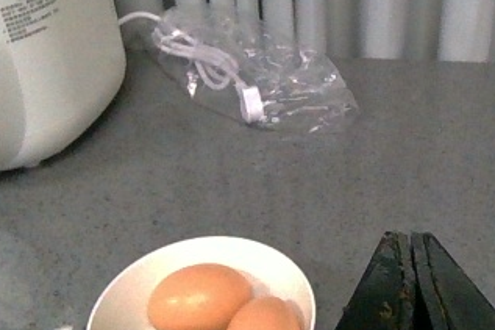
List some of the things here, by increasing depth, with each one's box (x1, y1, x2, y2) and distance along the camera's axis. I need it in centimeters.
1. clear plastic bag: [151, 5, 358, 133], 64.3 cm
2. white cable: [119, 11, 264, 122], 65.0 cm

